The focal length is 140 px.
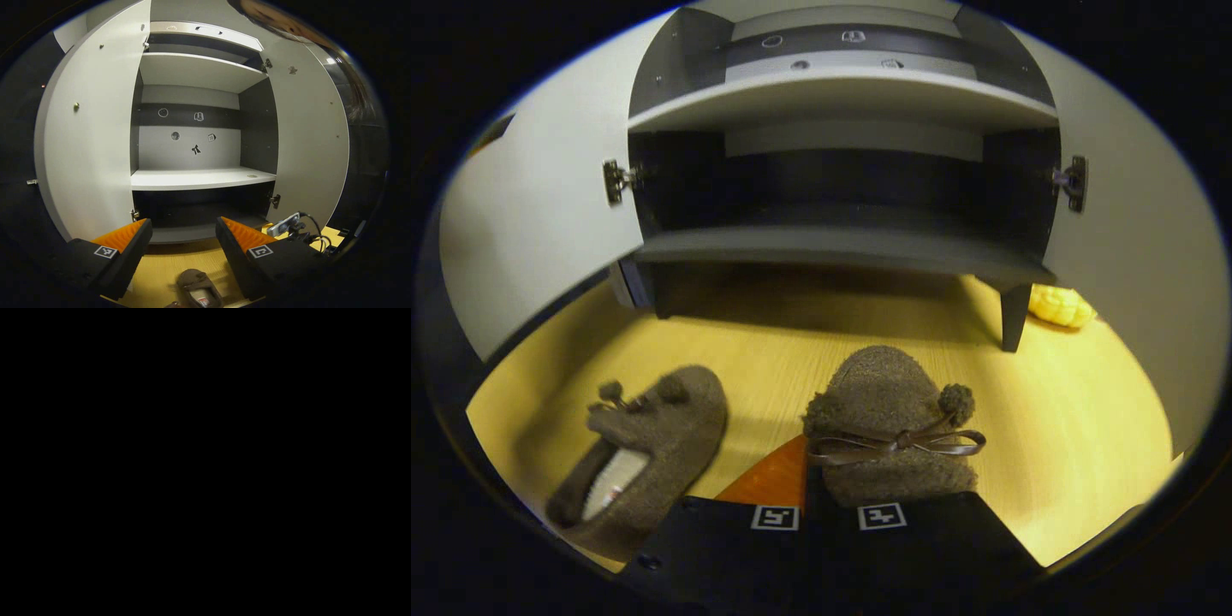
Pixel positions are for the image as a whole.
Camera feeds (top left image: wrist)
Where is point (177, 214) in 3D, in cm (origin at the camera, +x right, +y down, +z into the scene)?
(-9.9, 27.0, 47.6)

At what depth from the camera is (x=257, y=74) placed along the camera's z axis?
17.92 inches

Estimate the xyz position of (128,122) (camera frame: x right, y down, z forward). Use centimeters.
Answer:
(-18.1, -8.8, 28.3)

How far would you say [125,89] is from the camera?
225 mm

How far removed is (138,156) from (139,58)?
0.45 meters

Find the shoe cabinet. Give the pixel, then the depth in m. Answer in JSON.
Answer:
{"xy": [201, 179], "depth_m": 0.399}

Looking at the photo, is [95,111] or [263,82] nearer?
[95,111]

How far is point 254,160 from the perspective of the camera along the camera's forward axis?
58.8 centimetres

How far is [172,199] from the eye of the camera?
58.7cm

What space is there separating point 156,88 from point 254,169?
2.026ft

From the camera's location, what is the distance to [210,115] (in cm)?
63.1

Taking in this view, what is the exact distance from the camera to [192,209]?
536mm

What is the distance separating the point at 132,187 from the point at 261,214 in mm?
482

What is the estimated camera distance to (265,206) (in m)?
0.46

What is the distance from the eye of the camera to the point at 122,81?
0.19m

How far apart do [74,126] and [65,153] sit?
0.099 ft

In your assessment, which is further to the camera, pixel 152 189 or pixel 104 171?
pixel 152 189

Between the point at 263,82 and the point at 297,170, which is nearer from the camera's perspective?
the point at 297,170
